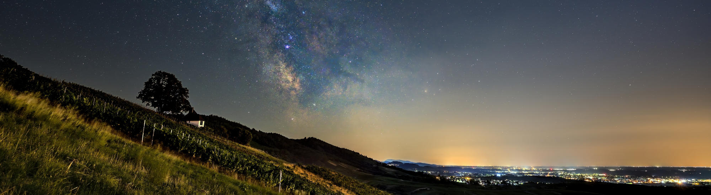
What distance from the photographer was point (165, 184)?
27.2 ft

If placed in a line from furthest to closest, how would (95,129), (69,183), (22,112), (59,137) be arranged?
1. (95,129)
2. (22,112)
3. (59,137)
4. (69,183)

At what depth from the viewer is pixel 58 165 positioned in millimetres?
5945

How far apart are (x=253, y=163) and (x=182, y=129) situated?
17377 millimetres

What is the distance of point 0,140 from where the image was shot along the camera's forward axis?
20.1 ft

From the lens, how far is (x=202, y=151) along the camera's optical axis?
19.3 m

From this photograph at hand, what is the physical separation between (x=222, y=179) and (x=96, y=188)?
25.6 feet

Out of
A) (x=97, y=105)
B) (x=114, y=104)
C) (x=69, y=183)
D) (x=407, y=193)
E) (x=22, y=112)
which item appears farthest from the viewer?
(x=407, y=193)

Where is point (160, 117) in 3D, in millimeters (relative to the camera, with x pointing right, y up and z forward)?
(-27795, -2863, 38969)

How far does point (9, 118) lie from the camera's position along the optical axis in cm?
883

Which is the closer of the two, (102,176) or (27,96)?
(102,176)

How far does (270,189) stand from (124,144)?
7.15 meters

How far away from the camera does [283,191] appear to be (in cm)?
1772

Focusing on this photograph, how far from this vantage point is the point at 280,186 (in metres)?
19.6

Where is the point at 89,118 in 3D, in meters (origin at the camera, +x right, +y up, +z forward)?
(-15.84, -1.26, 16.25)

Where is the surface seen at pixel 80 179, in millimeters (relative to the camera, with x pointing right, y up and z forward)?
(-5775, -1719, 5734)

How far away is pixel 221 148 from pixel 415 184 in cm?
4982

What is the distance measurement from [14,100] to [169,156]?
5727mm

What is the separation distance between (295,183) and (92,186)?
17.1 m

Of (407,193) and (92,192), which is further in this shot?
(407,193)

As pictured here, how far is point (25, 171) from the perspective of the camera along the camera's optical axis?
5223 millimetres

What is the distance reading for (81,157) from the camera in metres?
7.30

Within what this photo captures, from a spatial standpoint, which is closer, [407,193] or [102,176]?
[102,176]
